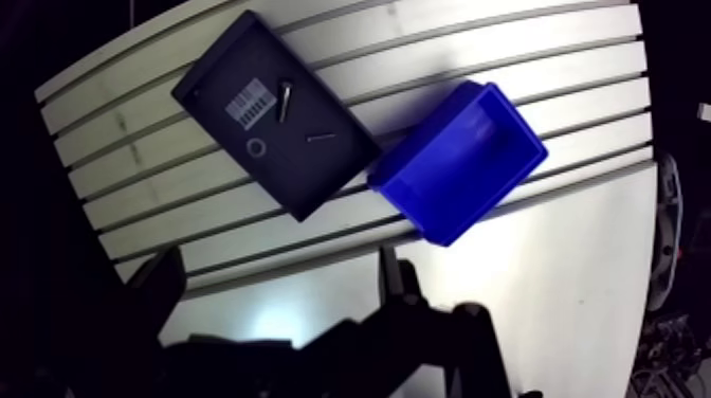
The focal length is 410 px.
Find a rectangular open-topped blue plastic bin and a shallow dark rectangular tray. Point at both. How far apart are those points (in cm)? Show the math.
Rectangular open-topped blue plastic bin: at (472, 149), depth ≈ 45.9 cm
Shallow dark rectangular tray: at (302, 170), depth ≈ 45.9 cm
Difference across the image ≈ 20.0 cm
Depth difference = 45.9 − 45.9 = 0.0 cm
Distance = √(difference across the image² + depth difference²) = √(20.0² + 0.0²) = 20.0 cm
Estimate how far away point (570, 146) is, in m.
0.457
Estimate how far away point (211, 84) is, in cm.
41.7
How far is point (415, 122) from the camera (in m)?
0.446
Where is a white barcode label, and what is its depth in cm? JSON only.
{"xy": [253, 103], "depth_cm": 42.7}
